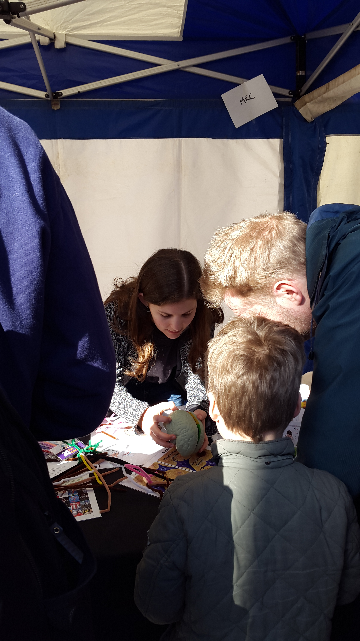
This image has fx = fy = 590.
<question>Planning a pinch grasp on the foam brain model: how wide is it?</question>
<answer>About 0.12 metres.</answer>
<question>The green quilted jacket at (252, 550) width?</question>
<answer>About 0.39 metres.</answer>
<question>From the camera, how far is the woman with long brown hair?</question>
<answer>About 1.96 metres.</answer>
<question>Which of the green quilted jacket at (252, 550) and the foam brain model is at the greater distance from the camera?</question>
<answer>The foam brain model.</answer>
